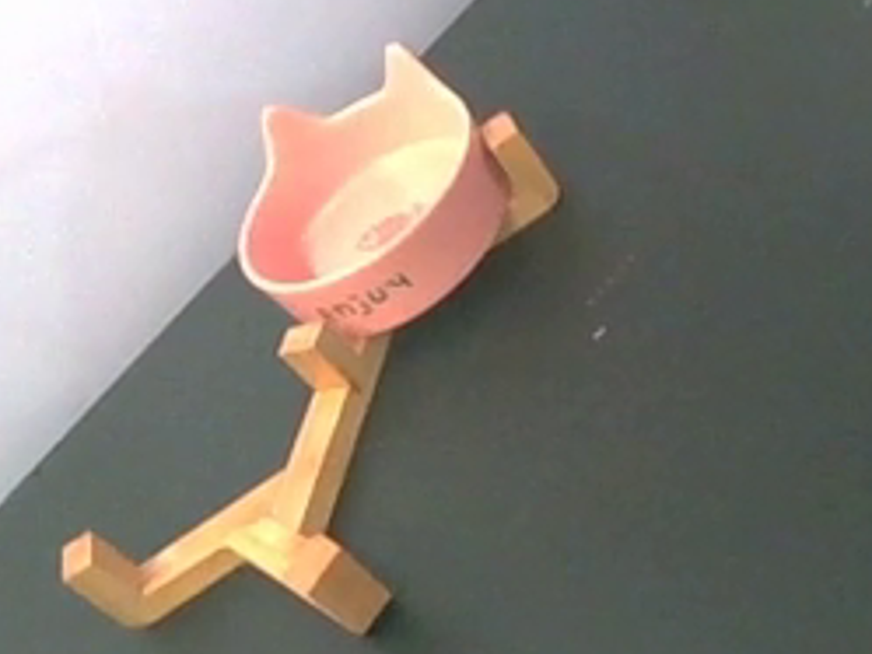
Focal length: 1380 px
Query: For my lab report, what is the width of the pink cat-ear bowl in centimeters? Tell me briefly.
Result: Probably around 12.9 centimeters.
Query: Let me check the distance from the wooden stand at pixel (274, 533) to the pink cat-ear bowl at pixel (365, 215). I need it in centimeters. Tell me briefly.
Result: That's roughly 17.7 centimeters.
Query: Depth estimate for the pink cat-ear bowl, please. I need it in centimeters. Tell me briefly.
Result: About 66.4 centimeters from the camera.
